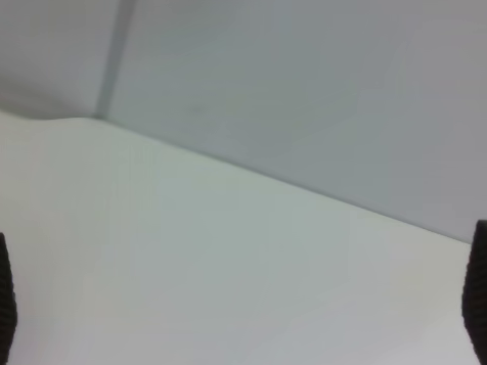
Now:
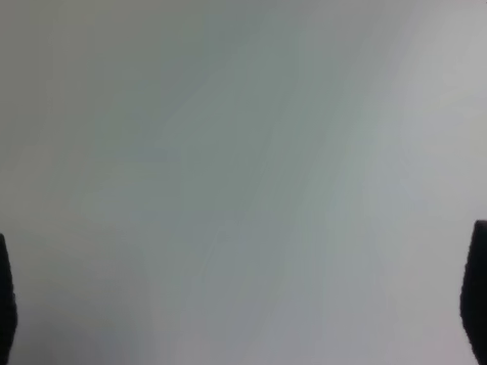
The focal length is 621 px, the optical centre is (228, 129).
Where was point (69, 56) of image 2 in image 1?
out of view
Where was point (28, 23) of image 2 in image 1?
out of view
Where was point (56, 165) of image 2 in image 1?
out of view
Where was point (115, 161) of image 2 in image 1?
out of view
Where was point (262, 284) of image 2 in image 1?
out of view
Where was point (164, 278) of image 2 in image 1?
out of view
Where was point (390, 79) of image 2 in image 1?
out of view
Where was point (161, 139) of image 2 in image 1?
out of view
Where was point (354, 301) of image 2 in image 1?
out of view
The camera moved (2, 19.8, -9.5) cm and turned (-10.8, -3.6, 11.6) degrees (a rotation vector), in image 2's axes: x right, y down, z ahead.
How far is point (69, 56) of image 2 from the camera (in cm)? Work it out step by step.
Same point in image 1: out of view, so can't triangulate
Estimated depth ≈ 38.1 cm
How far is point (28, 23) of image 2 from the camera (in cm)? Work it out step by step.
Same point in image 1: out of view, so can't triangulate
Estimated depth ≈ 39.0 cm
